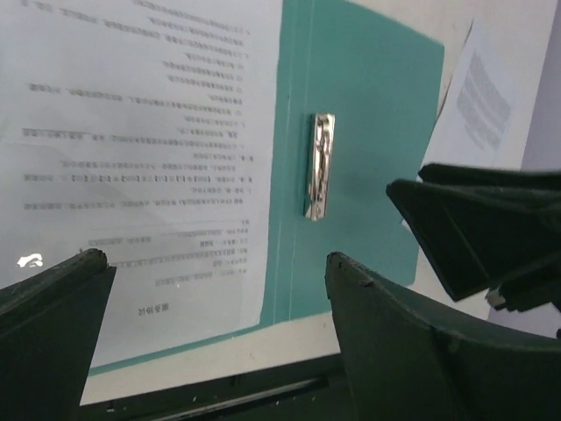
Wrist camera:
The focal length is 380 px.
the teal folder seen at (360, 66) left-right offset: 13.5 centimetres right
end effector to the teal folder seen at (360, 66) axial: 27.8 centimetres
